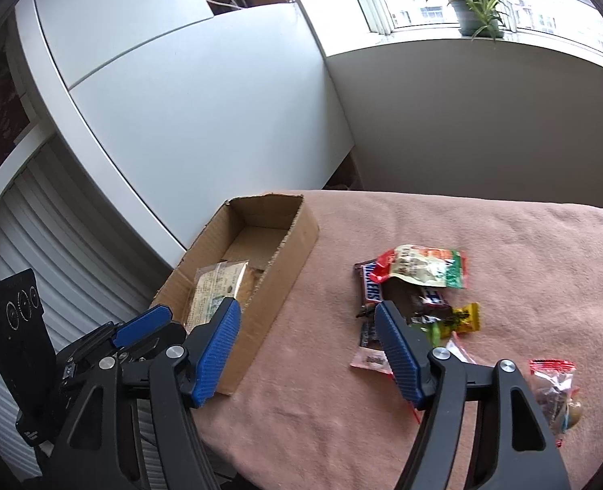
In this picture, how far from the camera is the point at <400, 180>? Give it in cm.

I'd estimate 78 cm.

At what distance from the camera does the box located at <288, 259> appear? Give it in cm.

The depth is 29 cm.

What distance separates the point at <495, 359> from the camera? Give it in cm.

15 cm.

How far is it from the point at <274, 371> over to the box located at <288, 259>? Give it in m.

Close to 0.13 m.

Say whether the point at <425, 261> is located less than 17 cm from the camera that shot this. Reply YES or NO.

NO.

